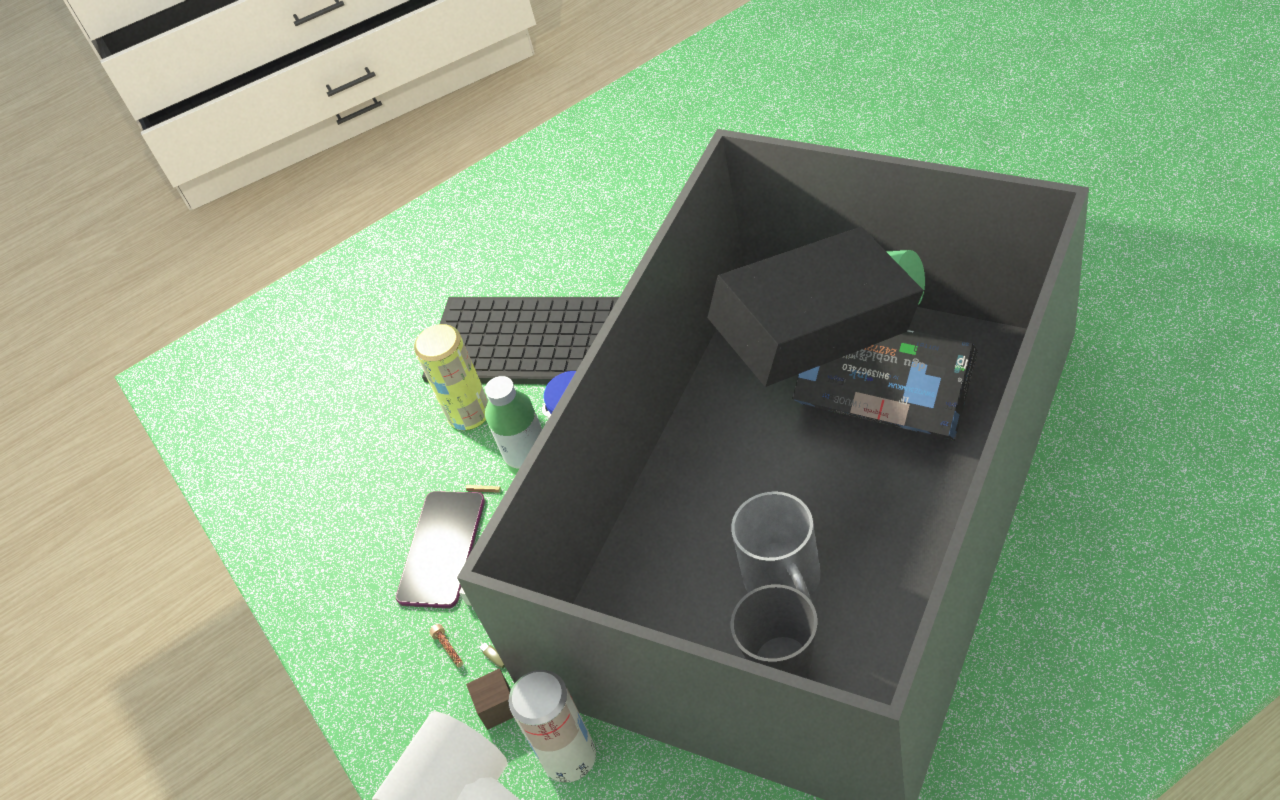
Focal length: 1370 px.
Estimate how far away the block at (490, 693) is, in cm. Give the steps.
Actual size ≈ 4.8 cm
Edges: (482, 676), (503, 721)
Apparent size = √((503 - 482)² + (721 - 676)²) = 50 px
Depth = focal length · actual size / apparent size = 1370 · 4.8 / 50 = 131.5 cm
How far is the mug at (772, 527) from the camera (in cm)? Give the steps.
Actual size ≈ 9.3 cm
Edges: (767, 492), (781, 584)
Apparent size = √((781 - 767)² + (584 - 492)²) = 93 px
Depth = focal length · actual size / apparent size = 1370 · 9.3 / 93 = 137.0 cm
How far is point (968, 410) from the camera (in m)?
1.473
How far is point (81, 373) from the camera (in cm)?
291.6
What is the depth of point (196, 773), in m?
2.266
